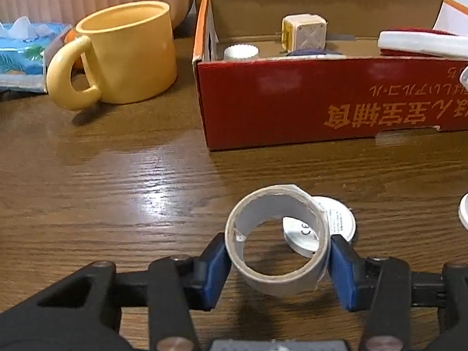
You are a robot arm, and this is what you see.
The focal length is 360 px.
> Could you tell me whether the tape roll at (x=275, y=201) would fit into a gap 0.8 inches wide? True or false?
false
